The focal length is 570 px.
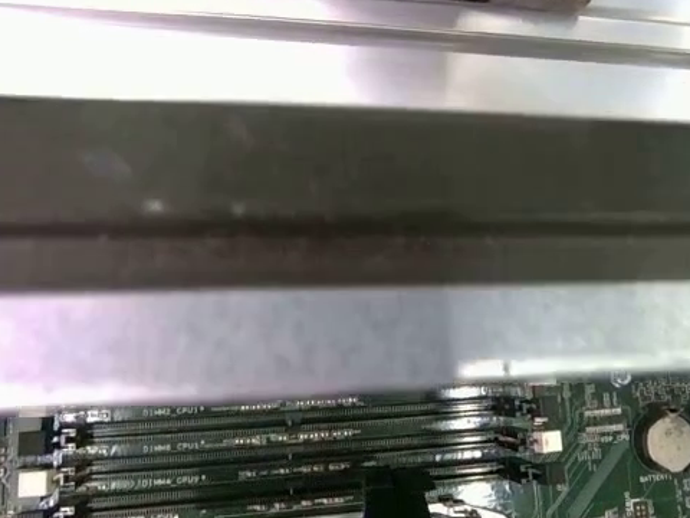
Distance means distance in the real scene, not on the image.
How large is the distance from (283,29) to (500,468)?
0.182 meters

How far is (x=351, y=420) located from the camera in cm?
18.0

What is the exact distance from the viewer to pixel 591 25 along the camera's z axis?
253 mm

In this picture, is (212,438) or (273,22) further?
(273,22)

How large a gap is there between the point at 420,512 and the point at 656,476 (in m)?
0.123

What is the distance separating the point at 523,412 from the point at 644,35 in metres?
0.187

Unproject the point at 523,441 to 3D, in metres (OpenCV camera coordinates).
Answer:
(0.057, 0.058, 0.179)

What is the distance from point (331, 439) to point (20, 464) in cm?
8.6

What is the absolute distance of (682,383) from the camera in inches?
8.01

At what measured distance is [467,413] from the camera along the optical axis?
186 millimetres

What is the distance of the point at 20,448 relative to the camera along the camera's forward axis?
150 millimetres

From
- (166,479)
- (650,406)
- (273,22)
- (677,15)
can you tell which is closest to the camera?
(166,479)

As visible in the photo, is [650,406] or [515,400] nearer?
[515,400]

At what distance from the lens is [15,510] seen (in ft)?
0.479

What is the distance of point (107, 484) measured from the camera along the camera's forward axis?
16.4 centimetres

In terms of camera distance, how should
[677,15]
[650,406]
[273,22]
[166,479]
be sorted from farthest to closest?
[677,15], [273,22], [650,406], [166,479]

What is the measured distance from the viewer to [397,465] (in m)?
0.180

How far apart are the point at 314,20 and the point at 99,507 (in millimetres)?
189

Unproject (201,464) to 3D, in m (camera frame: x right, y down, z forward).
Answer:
(-0.043, 0.062, 0.170)

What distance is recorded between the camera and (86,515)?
0.530ft

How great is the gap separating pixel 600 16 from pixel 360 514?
232mm

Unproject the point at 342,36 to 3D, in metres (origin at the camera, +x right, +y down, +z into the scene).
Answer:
(-0.001, -0.090, 0.233)
